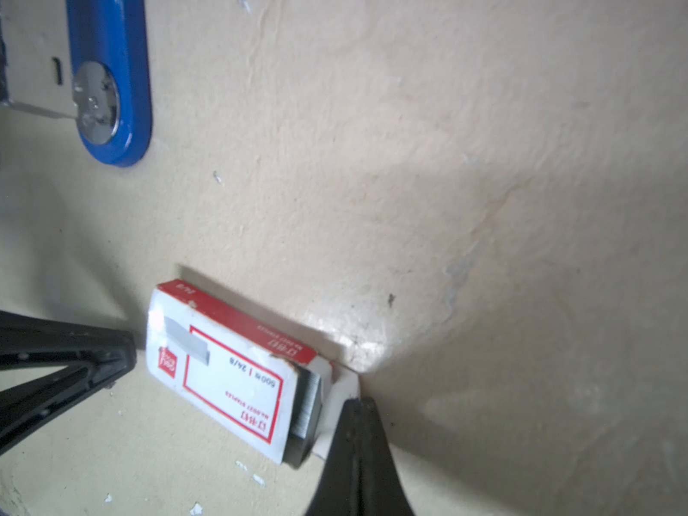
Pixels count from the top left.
1. From the camera, how far is pixel (501, 388)? (Unit: inches)
3.2 in.
2. I'm wondering how far pixel (441, 467) is from pixel (454, 201). (Unit: inches)
3.1 in.
3. Estimate depth: pixel (441, 467). (Unit: inches)
3.6 in.
4. Is pixel (152, 200) set back farther from the camera than pixel (454, 201)?
Yes.
5. does the camera sit more than 2.3 in from pixel (162, 347)
Yes.
6. In terms of distance from the camera, does pixel (303, 490) exceed pixel (468, 215)?
Yes.
7. Could you work out the distance between pixel (303, 490) and pixel (152, 200)? (Unit: inches)
5.0 in.
